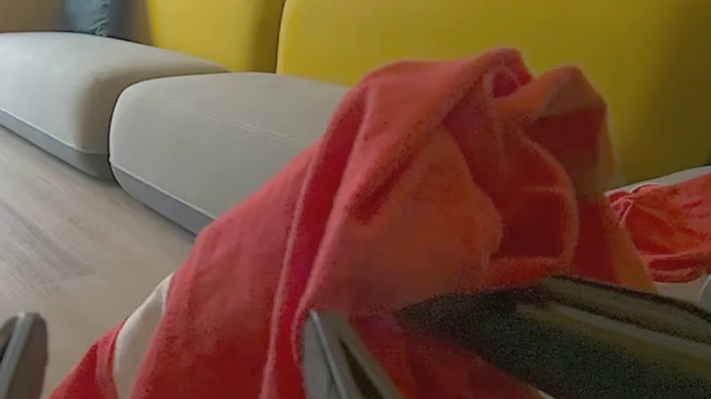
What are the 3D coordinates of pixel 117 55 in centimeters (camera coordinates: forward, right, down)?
(188.9, -71.0, -44.3)

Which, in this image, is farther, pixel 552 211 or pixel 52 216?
pixel 52 216

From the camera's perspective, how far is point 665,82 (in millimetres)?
1287

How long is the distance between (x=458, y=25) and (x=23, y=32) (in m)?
1.675

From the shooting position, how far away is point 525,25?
1.437 metres

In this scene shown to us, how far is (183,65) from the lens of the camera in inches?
72.46

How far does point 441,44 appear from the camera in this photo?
1.563 metres

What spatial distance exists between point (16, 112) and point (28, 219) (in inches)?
28.05

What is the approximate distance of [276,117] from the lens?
1307 millimetres

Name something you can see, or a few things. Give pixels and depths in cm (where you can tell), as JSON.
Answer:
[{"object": "yellow sofa", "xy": [506, 31]}, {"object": "hanging clothing", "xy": [411, 192], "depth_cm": 11.9}]

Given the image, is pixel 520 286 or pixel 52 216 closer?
pixel 520 286

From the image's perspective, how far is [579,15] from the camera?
4.482 feet

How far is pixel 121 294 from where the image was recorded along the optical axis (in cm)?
121.8

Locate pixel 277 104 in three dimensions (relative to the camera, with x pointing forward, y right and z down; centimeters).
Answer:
(138.9, -16.5, -20.2)

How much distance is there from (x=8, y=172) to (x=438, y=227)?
198.0cm

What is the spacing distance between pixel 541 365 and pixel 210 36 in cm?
212.1

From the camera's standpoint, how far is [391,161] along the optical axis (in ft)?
0.389
